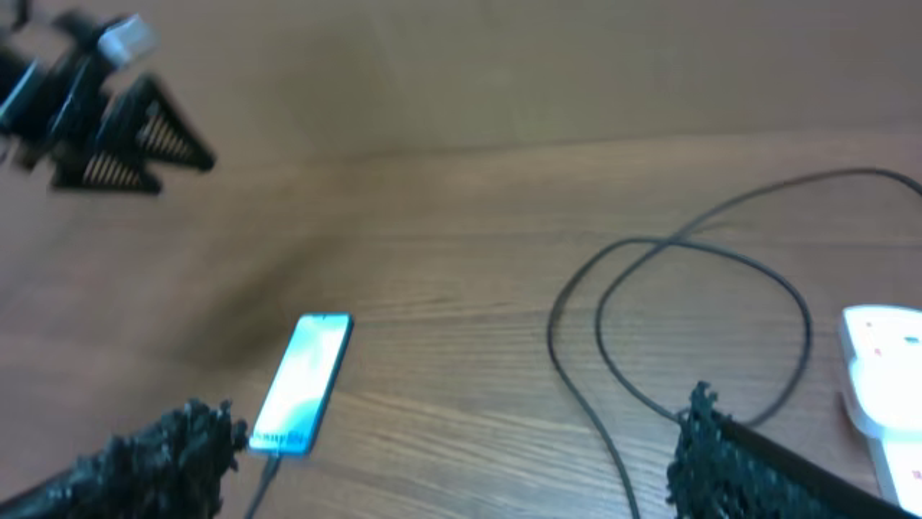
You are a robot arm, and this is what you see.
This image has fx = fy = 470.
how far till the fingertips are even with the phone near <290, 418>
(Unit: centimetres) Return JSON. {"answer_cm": 29.9}
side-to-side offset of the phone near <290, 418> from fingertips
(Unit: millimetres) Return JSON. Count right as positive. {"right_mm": -175}
